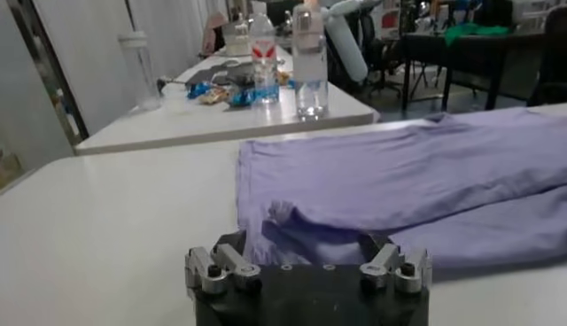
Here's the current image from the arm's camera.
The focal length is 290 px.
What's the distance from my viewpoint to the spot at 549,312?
Its depth is about 7.2 inches.
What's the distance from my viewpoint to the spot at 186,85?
Its depth is about 38.2 inches.
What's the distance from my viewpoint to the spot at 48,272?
Its depth is about 10.1 inches.
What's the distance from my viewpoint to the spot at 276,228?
Its depth is about 10.9 inches.
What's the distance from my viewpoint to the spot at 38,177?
Its depth is about 17.4 inches.
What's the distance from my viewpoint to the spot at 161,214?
Its depth is about 12.7 inches.
